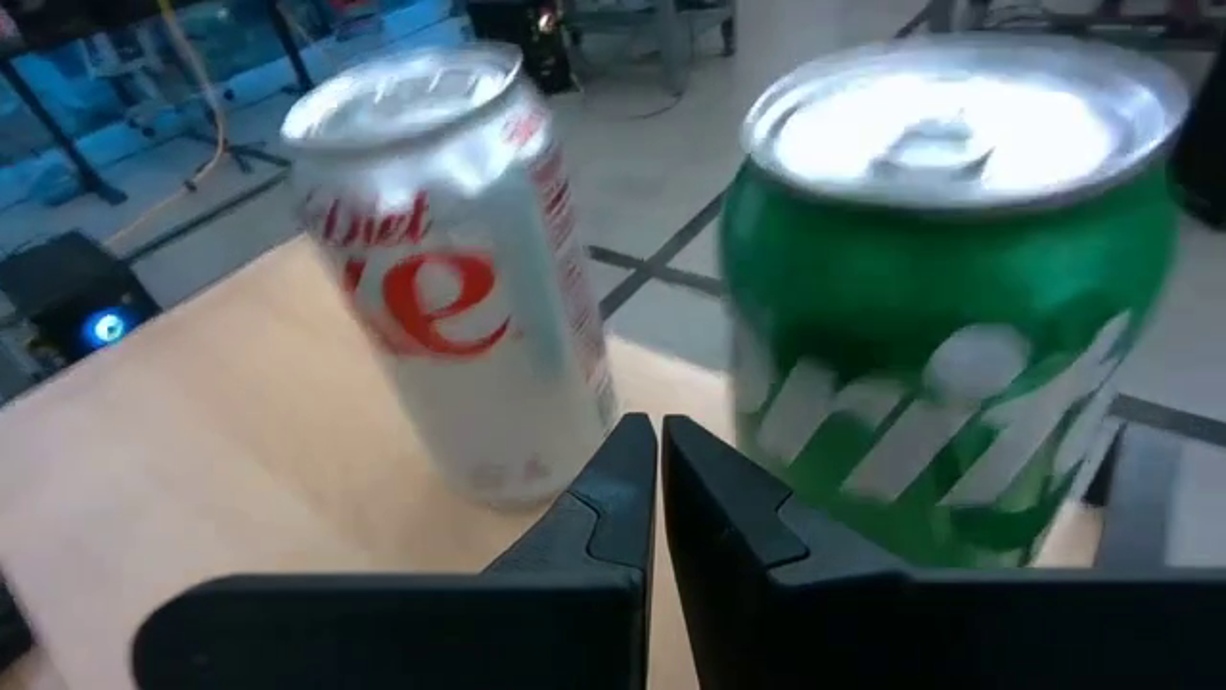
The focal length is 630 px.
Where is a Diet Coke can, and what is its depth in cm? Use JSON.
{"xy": [435, 213], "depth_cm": 12.9}
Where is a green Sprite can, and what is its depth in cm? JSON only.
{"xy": [947, 232], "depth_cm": 7.8}
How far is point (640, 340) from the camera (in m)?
1.751
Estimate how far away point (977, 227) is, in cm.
7.6
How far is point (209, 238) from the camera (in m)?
2.730
